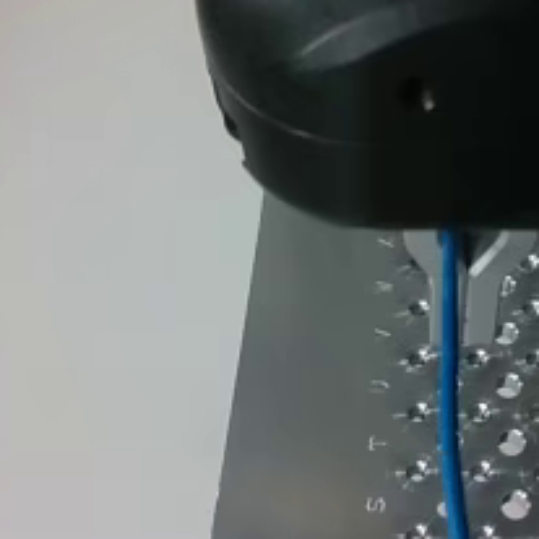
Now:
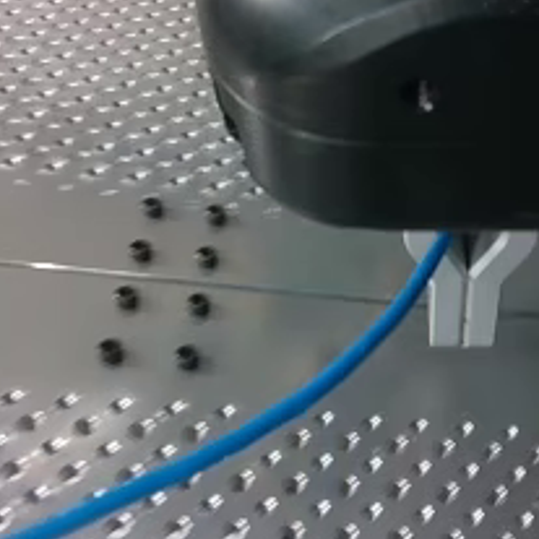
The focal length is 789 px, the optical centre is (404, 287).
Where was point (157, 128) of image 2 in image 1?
out of view
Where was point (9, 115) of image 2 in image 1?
out of view
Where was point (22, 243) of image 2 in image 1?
out of view
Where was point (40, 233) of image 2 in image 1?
out of view
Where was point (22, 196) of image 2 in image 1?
out of view
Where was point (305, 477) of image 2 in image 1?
out of view
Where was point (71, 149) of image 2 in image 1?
out of view
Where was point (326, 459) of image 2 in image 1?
out of view
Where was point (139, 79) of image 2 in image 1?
out of view
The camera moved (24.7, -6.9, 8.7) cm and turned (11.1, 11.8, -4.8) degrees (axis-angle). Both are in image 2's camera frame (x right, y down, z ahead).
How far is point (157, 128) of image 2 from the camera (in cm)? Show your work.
Match in image 1: out of view, so can't triangulate
Depth ≈ 43.6 cm
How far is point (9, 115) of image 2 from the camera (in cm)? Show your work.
Match in image 1: out of view, so can't triangulate
Depth ≈ 41.9 cm
